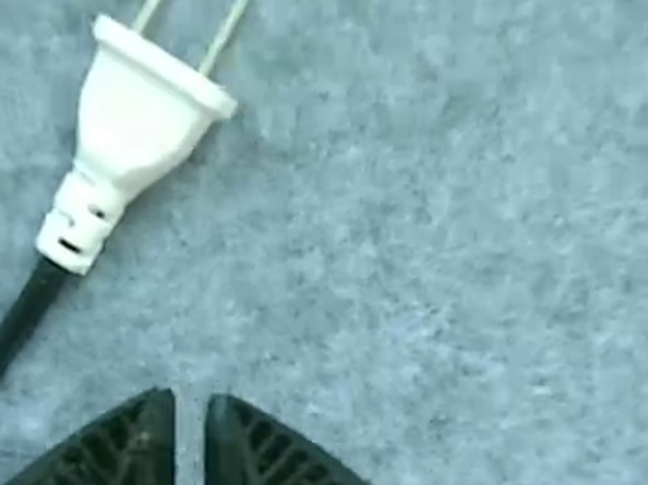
The point at (469, 375) is how far from the camera? (Unit: cm) No need to be exact. 15 centimeters
The point at (495, 142) is how far from the camera? (Unit: cm) No need to be exact. 15 centimeters
The point at (76, 45) is how far from the camera? (Unit: cm) No need to be exact. 14 centimeters
The point at (418, 6) is how far from the camera? (Unit: cm) No need to be exact. 15 centimeters
The point at (13, 177) is how far from the camera? (Unit: cm) No need to be exact. 14 centimeters
